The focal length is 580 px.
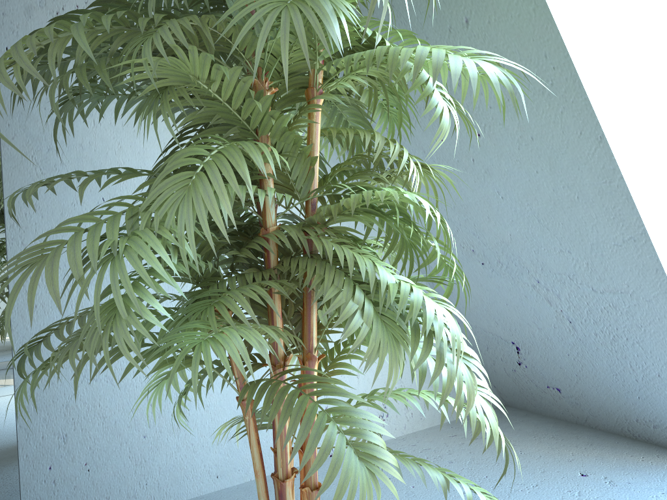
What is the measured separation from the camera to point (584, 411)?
257 centimetres

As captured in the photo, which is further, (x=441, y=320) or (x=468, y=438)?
(x=468, y=438)

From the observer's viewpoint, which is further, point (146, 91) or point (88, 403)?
point (88, 403)

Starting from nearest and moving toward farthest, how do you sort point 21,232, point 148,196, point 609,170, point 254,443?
point 148,196 → point 254,443 → point 609,170 → point 21,232

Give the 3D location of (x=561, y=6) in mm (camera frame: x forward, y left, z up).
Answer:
(1492, -588, 628)

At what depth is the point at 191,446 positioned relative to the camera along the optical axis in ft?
6.84

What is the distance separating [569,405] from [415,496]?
100 cm

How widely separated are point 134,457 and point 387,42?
1616mm

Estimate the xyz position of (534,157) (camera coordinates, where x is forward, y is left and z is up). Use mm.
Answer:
(1814, -631, 289)

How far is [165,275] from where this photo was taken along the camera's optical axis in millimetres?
725

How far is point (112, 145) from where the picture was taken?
1.94 meters

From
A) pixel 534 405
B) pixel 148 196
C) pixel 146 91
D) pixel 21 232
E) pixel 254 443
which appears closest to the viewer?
pixel 148 196

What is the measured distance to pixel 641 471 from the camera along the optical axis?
2.13 meters

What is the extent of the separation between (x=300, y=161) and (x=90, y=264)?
437 mm

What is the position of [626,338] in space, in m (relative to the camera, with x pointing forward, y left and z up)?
(2.08, -1.06, -0.32)

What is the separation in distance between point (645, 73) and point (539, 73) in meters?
0.37

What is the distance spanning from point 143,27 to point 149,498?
171 cm

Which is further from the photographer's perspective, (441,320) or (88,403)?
(88,403)

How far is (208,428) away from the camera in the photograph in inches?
83.6

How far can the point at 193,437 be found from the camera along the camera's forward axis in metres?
2.09

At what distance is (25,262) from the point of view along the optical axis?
74cm

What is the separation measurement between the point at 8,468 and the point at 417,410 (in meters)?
1.67

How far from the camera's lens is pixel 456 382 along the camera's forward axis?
0.96m
